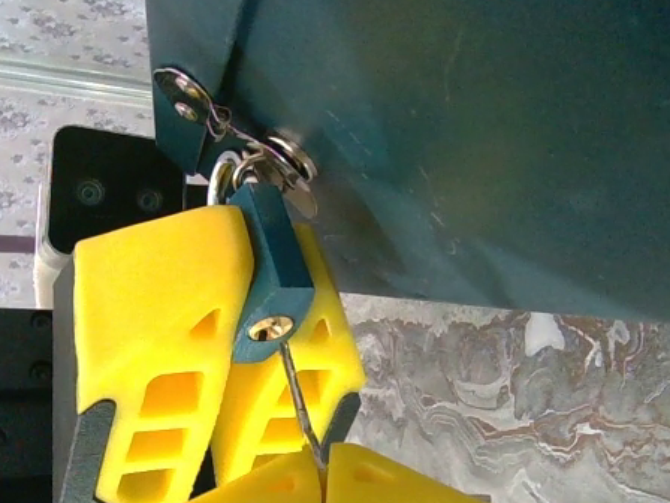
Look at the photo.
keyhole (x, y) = 266,328
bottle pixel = not found
